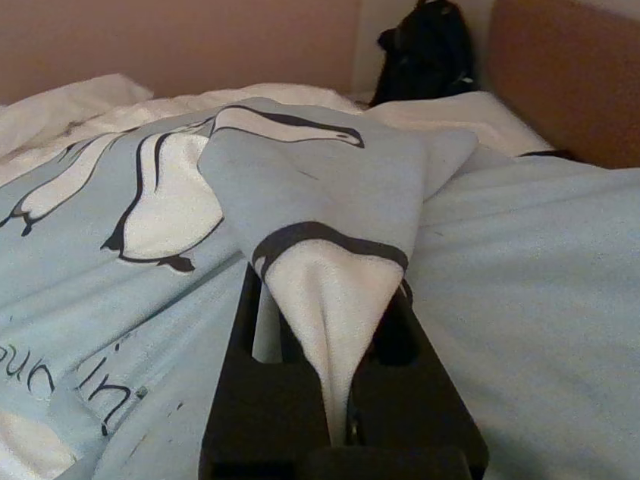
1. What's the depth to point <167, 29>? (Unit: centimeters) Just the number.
199.3
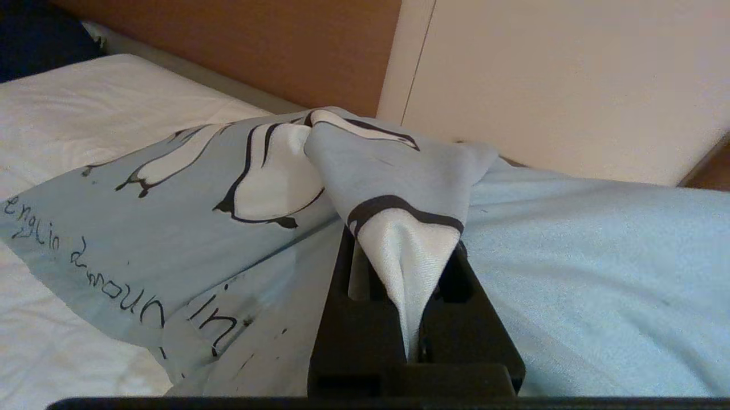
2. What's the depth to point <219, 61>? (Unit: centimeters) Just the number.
91.3
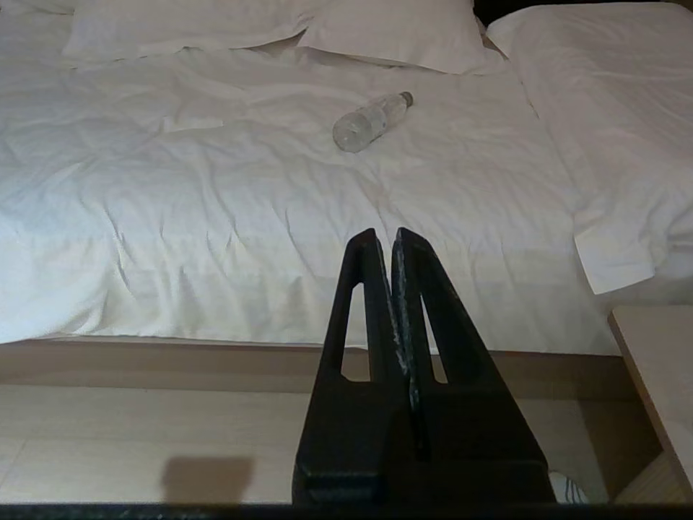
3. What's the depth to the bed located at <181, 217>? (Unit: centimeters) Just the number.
71.9
